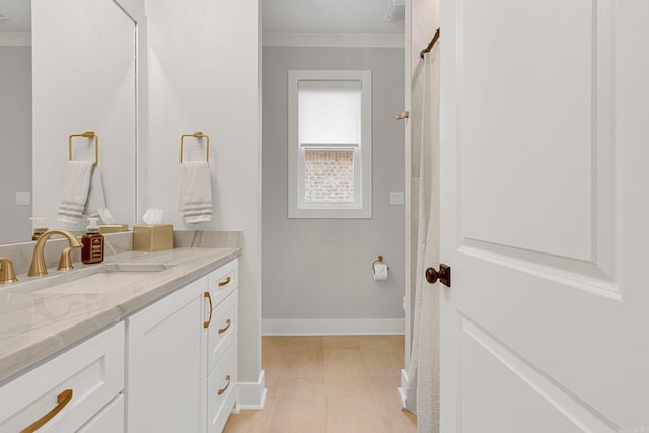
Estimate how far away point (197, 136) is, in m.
2.082
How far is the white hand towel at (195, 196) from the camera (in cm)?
200.8
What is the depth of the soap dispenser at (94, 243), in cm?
145.5
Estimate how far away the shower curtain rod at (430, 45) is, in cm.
162.3
